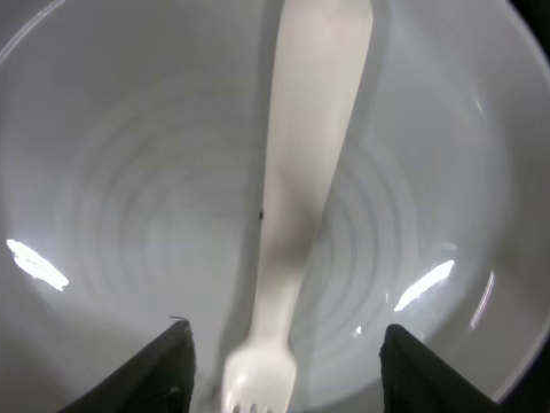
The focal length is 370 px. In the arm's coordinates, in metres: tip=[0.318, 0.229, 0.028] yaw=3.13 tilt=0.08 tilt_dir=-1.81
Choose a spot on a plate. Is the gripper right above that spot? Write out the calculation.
Plate: at (91, 216)
Going straight down, the gripper lands at: (280, 279)
Gap right in the image ≈ -0.061 m
Gap up in the image ≈ 0.021 m
Image right, in the arm's axes = (cos(yaw), sin(yaw)) = (cos(3.13), sin(3.13)) = (-1.000, 0.012)
Image up, in the arm's axes = (-sin(yaw), cos(yaw)) = (-0.012, -1.000)
Move = gap right × image right + gap up × image up = -0.061 × (-1.000, 0.012) + 0.021 × (-0.012, -1.000) = (0.061, -0.022) m
New position = tip + move = (0.318, 0.229) + (0.061, -0.022) = (0.379, 0.207) m
Length of the move = √(0.061² + (-0.022)²) = 0.065 m
Lined up (within 0.02 m)? 0.065 ≥ 0.02, so no
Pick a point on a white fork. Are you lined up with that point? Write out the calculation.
White fork: at (324, 30)
Going straight down, the gripper lands at: (280, 279)
Gap right in the image ≈ 0.011 m
Gap up in the image ≈ 0.075 m
Image right, in the arm's axes = (cos(yaw), sin(yaw)) = (cos(3.13), sin(3.13)) = (-1.000, 0.012)
Image up, in the arm's axes = (-sin(yaw), cos(yaw)) = (-0.012, -1.000)
Move = gap right × image right + gap up × image up = 0.011 × (-1.000, 0.012) + 0.075 × (-0.012, -1.000) = (-0.012, -0.075) m
New position = tip + move = (0.318, 0.229) + (-0.012, -0.075) = (0.306, 0.154) m
Length of the move = √((-0.012)² + (-0.075)²) = 0.076 m
Lined up (within 0.02 m)? 0.076 ≥ 0.02, so no
